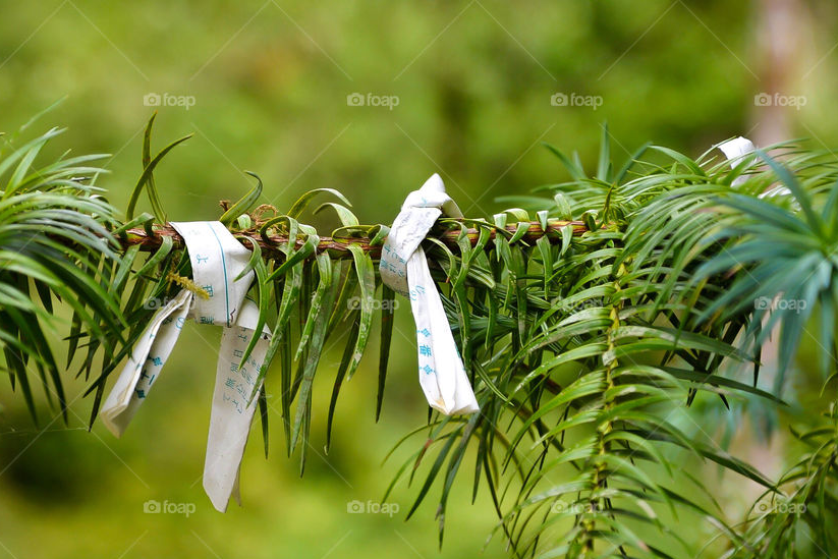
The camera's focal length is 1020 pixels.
longest dimension the tied paper knot seen at column 232, row 367
[centimeters] Reply in plain English.
Around 10.0 centimetres long.

